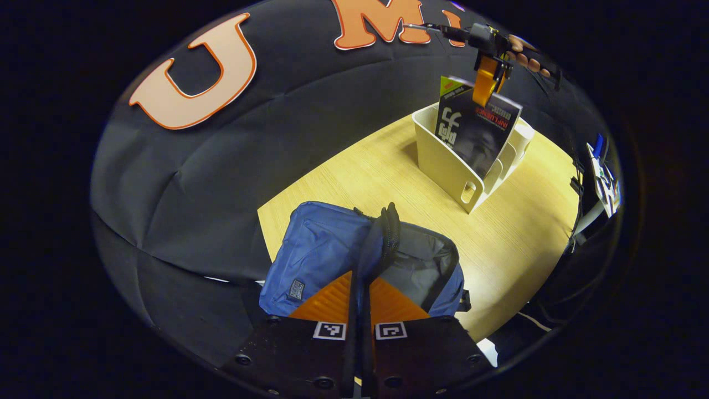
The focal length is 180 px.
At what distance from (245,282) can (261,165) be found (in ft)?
1.715

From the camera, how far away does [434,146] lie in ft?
1.168

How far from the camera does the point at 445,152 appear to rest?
333 mm

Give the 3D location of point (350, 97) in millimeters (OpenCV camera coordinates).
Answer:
(-10, -348, 439)

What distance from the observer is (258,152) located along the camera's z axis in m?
0.438

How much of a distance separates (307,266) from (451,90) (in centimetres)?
50.6

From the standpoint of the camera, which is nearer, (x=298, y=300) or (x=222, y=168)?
(x=298, y=300)

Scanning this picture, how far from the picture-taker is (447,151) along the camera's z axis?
0.319m

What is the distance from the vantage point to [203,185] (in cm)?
38.6

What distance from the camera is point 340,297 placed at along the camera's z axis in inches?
3.90

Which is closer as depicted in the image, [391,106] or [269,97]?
[269,97]

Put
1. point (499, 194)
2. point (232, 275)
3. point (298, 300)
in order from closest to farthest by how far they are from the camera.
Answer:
point (298, 300) < point (499, 194) < point (232, 275)

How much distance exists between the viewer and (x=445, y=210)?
1.396 ft

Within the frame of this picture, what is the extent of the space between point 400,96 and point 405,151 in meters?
0.232

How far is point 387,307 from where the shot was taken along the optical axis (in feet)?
0.284

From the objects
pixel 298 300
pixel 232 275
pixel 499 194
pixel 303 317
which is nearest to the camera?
pixel 303 317

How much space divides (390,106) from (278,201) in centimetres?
55.8

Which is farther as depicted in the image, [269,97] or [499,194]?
[499,194]

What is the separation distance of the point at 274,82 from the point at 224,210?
1.603 feet

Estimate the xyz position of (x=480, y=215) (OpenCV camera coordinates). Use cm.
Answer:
(34.0, 4.2, 38.7)

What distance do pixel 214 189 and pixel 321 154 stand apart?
38.6 cm

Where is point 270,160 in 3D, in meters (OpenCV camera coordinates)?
(-0.254, -0.142, 0.487)

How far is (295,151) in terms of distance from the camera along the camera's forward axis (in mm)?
514
